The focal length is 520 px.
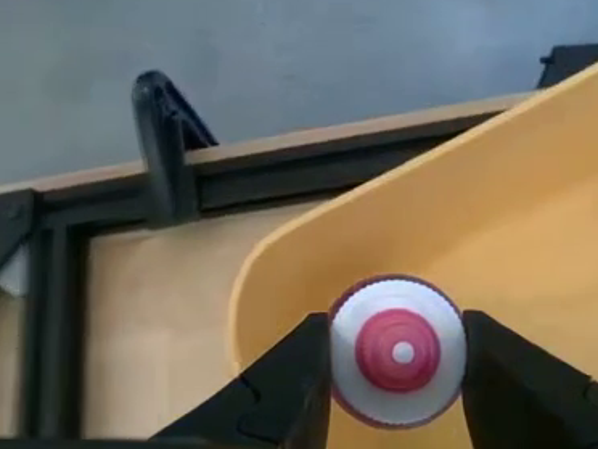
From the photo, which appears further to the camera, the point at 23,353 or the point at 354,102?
the point at 354,102

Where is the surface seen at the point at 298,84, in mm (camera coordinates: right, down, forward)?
(0, -317, 1199)

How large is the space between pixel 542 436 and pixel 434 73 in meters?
1.169

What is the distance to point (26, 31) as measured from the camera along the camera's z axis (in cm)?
142.5

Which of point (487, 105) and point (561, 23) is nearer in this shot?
point (487, 105)

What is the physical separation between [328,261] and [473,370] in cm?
9.6

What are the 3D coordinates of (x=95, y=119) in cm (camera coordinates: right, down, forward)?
(-48.3, -24.8, 127.9)

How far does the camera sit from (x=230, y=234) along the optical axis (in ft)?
0.821

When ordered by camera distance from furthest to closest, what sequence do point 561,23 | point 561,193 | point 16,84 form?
point 16,84, point 561,23, point 561,193

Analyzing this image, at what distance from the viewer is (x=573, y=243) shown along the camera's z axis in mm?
219

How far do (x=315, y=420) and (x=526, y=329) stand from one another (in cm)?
16.2

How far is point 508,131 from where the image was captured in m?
0.167

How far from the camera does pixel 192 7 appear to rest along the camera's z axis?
1.341 m

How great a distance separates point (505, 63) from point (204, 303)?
108.1cm

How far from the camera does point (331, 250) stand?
177 millimetres

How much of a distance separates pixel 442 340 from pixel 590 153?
15.7 cm

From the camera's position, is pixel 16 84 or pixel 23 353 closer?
pixel 23 353

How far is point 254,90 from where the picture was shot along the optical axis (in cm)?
121.5

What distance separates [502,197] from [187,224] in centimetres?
14.7

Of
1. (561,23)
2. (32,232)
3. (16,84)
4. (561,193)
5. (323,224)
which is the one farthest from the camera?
(16,84)

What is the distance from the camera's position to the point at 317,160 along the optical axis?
240mm

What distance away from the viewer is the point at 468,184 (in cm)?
18.3

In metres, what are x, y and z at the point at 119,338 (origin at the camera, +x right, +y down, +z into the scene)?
(-0.083, 0.053, 0.244)
